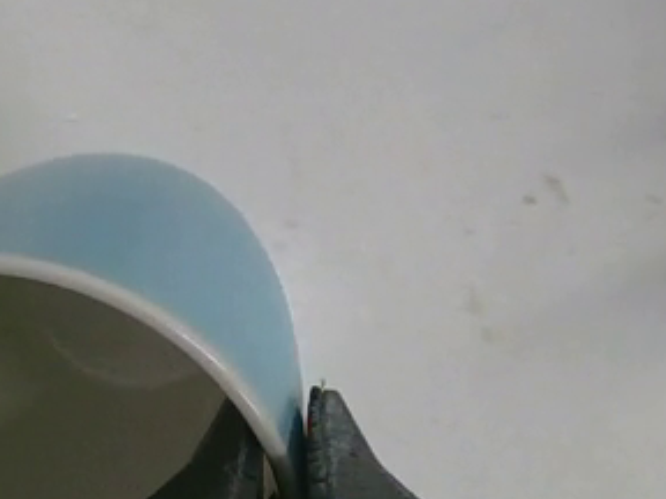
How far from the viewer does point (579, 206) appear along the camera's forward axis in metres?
0.385

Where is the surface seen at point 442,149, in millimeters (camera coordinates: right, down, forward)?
(42, -38, 354)

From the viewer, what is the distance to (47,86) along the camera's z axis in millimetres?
280

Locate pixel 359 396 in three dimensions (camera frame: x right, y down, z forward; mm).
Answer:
(9, 52, 317)

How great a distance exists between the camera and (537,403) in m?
0.357

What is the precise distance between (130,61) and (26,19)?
0.034 metres

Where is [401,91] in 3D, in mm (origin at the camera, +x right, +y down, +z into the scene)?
(25, -60, 348)

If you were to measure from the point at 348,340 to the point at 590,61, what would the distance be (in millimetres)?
177

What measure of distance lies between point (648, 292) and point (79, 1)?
0.262 m

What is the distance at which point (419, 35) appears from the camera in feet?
1.172

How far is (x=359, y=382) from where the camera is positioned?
31.8 centimetres

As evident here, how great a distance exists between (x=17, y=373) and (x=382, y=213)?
18.2cm

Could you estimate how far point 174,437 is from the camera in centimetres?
18.4

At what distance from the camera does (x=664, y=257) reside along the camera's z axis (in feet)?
1.332

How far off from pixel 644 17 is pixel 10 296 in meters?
0.344

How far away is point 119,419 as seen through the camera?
0.607ft

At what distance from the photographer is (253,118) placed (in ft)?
1.032

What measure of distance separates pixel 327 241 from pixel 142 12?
9.9 cm
